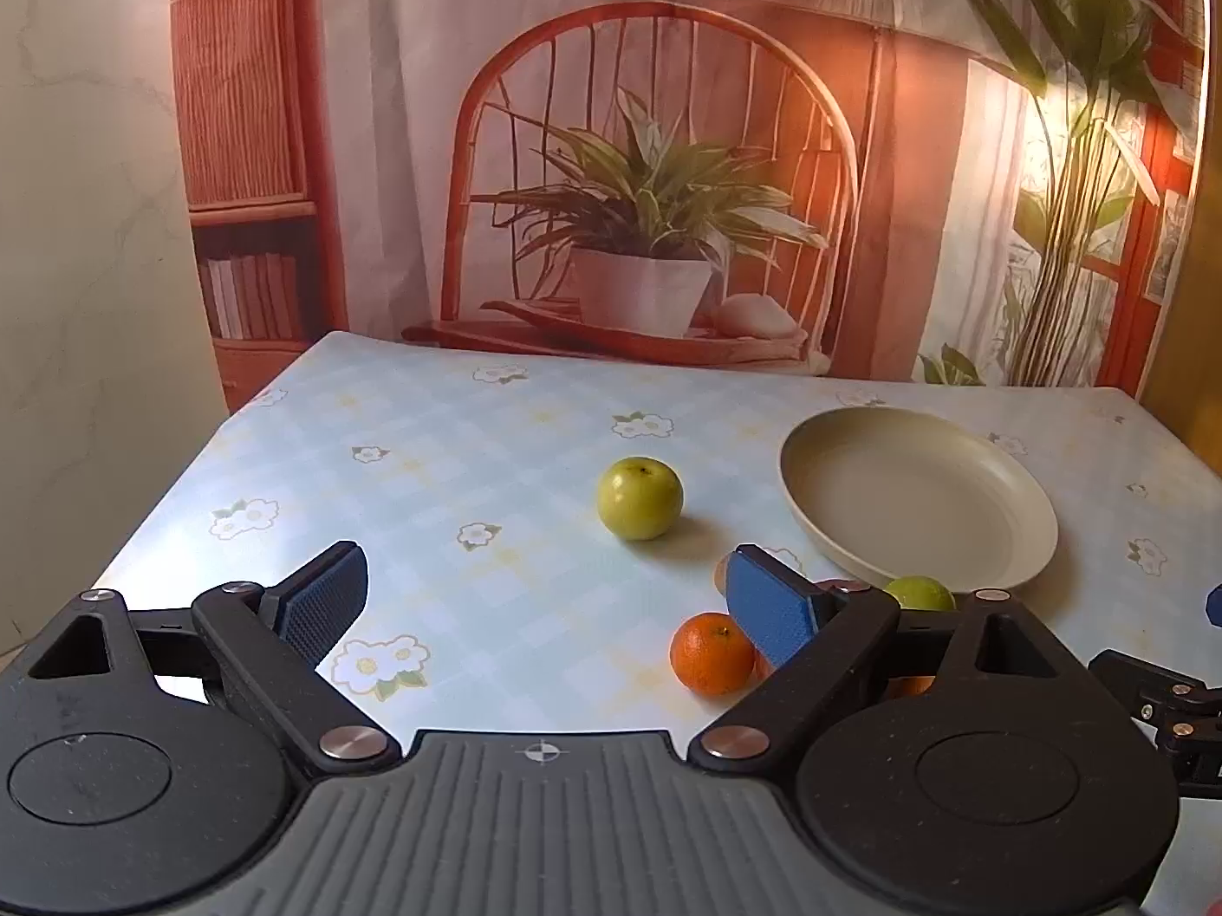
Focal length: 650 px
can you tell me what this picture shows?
a robot gripper reaches over a table with some fruit and a shallow round dish, in front of a backdrop showing a chair and potted plants.

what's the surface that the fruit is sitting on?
it's a table covered with a pale blue checked cloth with white flowers on it.

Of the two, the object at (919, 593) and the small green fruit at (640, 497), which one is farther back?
the small green fruit

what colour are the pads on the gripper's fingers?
dark blue

